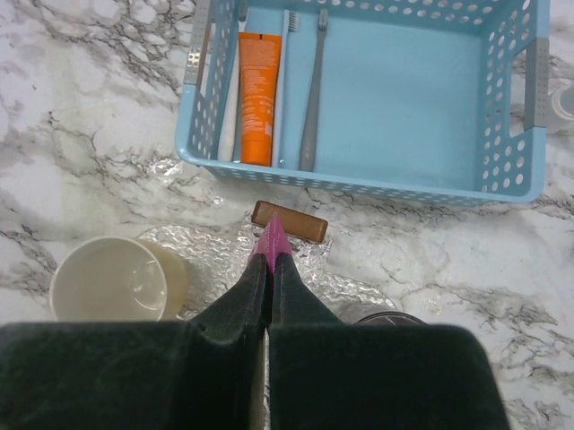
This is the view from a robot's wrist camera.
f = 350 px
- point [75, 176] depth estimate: 35.5 cm
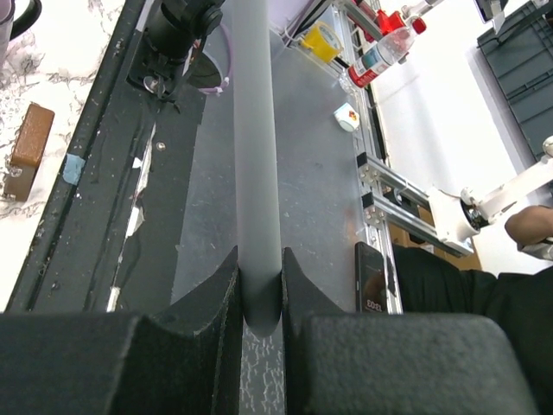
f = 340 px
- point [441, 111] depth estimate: 247.3 cm
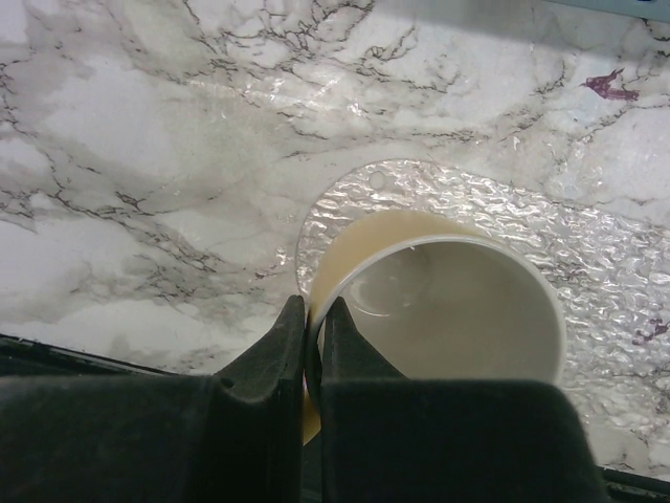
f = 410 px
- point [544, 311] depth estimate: 13.6 cm
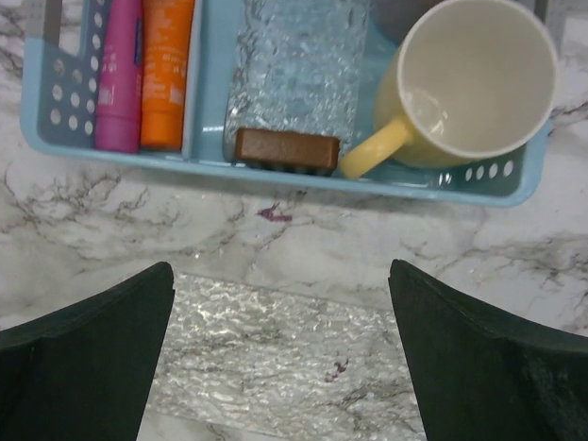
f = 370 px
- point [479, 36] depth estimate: 19.6 cm
